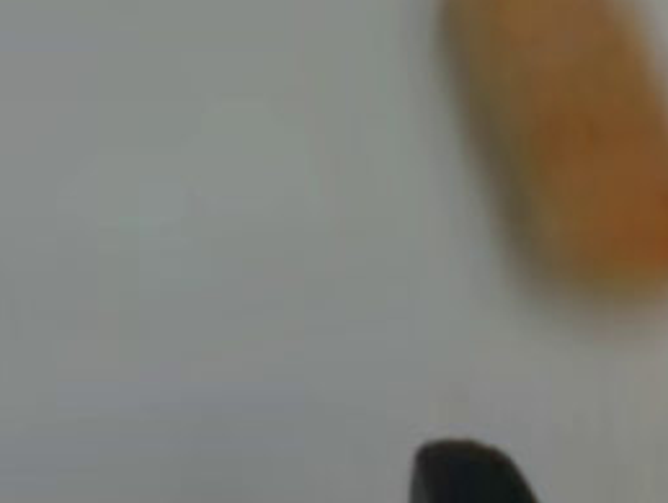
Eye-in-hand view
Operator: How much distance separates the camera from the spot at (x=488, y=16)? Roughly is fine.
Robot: 55 centimetres
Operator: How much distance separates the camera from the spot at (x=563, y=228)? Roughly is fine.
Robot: 51 centimetres
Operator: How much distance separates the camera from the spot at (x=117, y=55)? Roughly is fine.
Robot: 58 centimetres
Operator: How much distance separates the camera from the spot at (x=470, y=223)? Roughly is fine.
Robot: 55 centimetres
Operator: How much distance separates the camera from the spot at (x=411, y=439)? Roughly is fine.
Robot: 51 centimetres
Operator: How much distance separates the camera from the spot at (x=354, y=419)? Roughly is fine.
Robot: 51 centimetres
